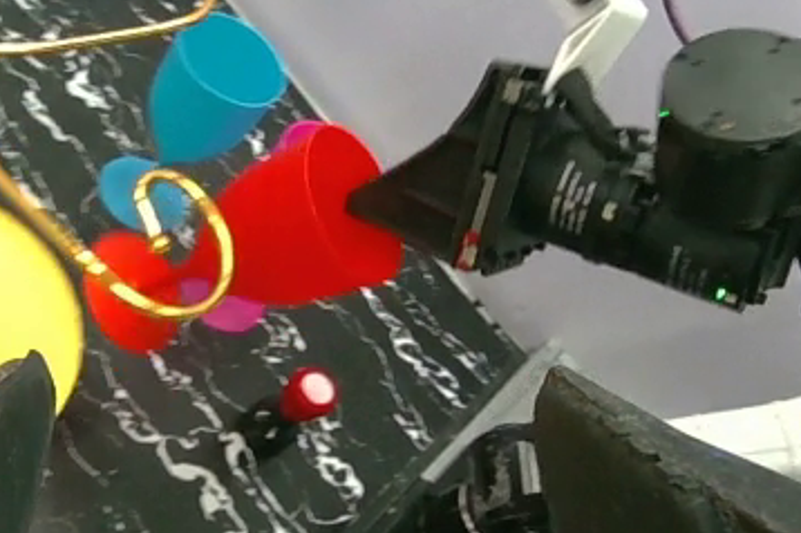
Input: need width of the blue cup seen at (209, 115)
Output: 0.074 m
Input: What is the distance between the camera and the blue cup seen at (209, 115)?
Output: 0.587 m
